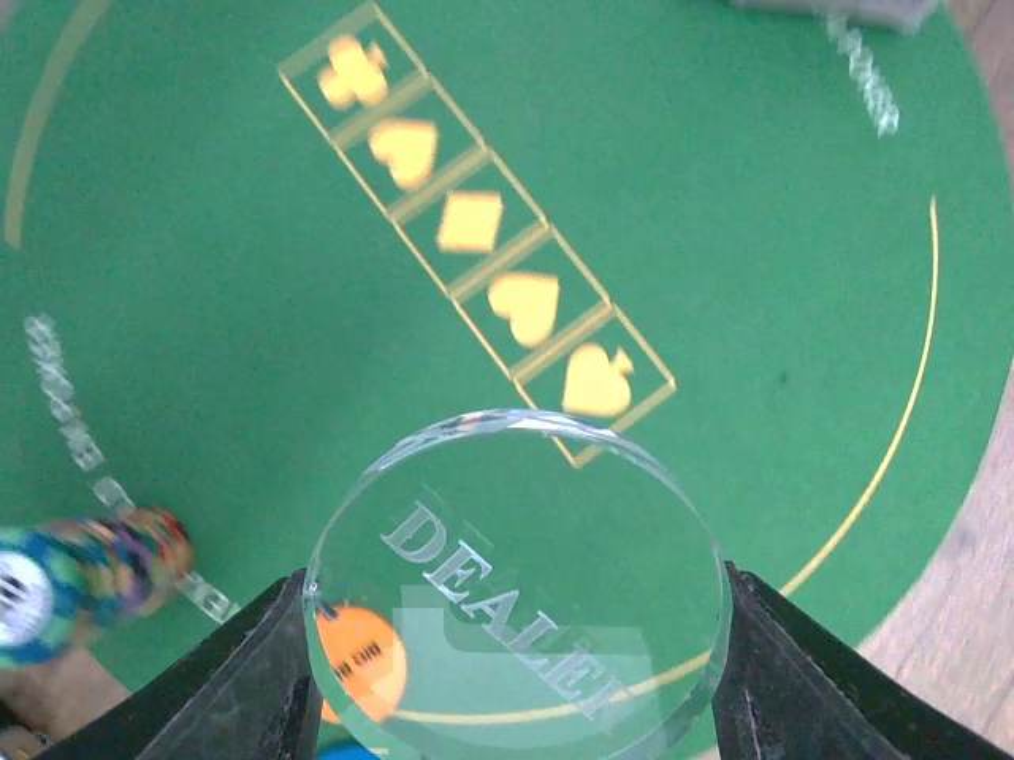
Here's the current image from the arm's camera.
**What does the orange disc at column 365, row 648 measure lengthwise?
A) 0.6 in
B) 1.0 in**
A

